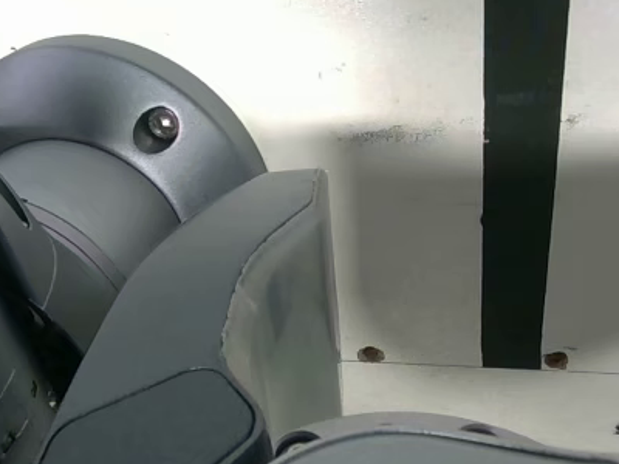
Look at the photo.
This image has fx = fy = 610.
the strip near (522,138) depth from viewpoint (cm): 16
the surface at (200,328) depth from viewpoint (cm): 8
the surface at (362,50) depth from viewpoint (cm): 16
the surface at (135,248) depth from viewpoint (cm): 15
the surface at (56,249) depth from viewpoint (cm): 13
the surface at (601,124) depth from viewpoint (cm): 16
